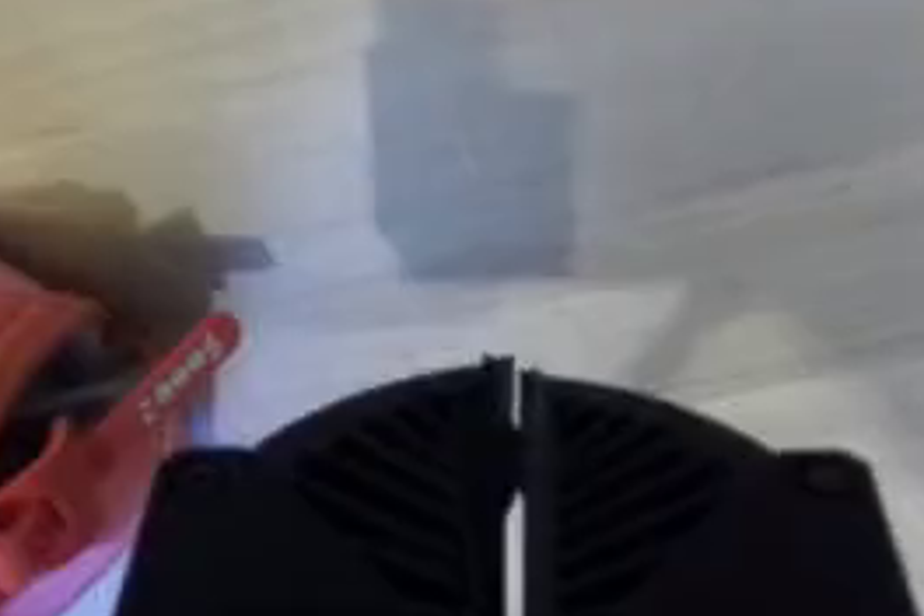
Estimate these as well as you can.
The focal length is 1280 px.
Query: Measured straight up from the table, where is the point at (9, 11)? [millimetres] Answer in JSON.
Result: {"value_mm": 0}
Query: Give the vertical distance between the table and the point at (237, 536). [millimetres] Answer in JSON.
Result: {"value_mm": 126}
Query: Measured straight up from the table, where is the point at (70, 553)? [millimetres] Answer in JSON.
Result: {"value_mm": 70}
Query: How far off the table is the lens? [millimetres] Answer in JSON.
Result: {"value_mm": 204}
